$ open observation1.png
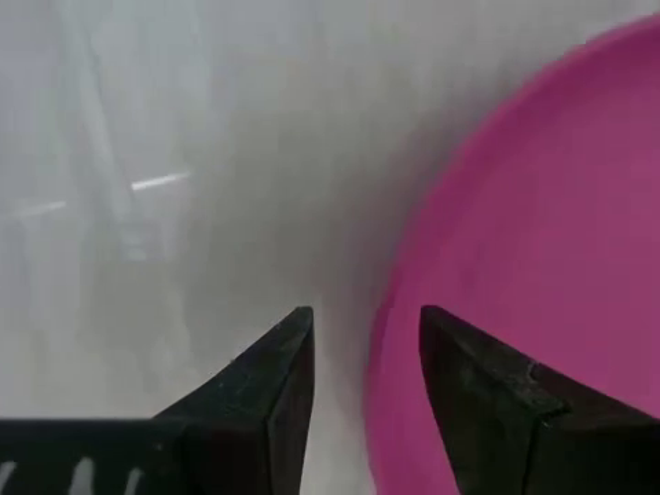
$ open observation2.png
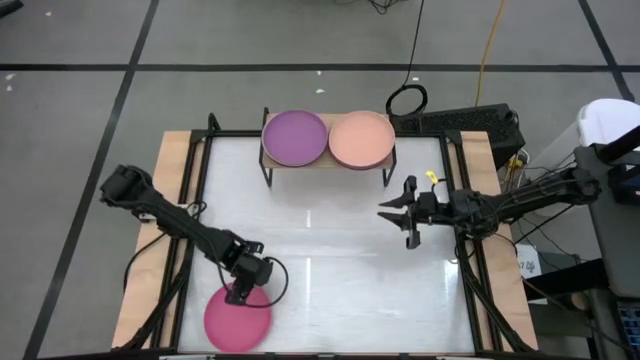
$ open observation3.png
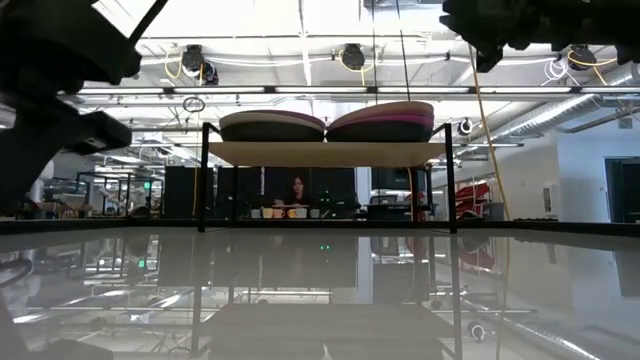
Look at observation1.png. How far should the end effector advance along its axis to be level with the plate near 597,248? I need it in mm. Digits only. 48
